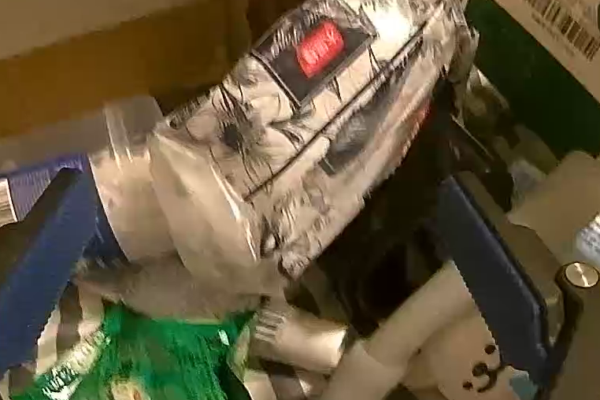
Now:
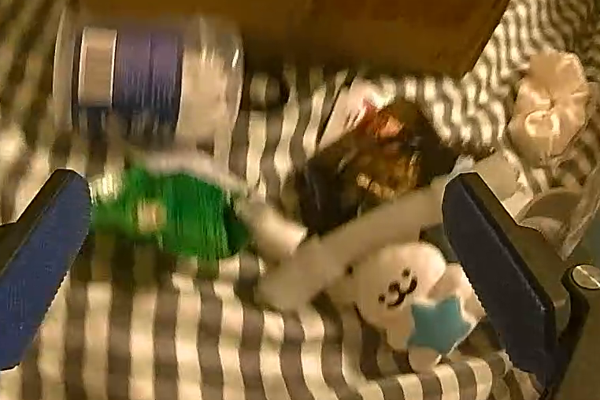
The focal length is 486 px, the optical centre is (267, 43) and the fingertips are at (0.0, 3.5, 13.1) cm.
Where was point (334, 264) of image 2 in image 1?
[395, 367]
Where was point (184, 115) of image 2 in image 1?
[128, 239]
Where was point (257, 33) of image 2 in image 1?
[194, 95]
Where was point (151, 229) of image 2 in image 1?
out of view
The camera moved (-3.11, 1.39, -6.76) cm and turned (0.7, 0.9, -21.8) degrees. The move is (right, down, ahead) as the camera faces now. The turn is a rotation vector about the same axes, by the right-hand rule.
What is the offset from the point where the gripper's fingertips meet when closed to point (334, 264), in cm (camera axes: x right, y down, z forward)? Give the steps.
In image 1: (395, 367)
Lens distortion: too large to triangulate
Depth by eye ≈ 19.1 cm
Right of the camera ≈ 2.9 cm
Down from the camera ≈ 9.5 cm
From the fingertips = (right, down, depth) - fingertips = (2.9, 9.5, 19.1) - (0.0, 3.5, 13.1) = (2.9, 6.0, 6.0) cm
Would the fingertips close on that exact spot? no
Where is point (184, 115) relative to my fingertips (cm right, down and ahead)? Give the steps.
In image 1: (128, 239)
Lens distortion: too large to triangulate
Depth by eye ≈ 21.3 cm
Right of the camera = (x - centre x) * depth / focal length = (184 - 267) * 21.3 / 486 = -3.6 cm
Down from the camera = (y - centre y) * depth / focal length = (115 - 43) * 21.3 / 486 = 3.2 cm
From the fingertips = (right, down, depth) - fingertips = (-3.6, 3.2, 21.3) - (0.0, 3.5, 13.1) = (-3.6, -0.3, 8.2) cm
Would the fingertips close on that exact spot? no
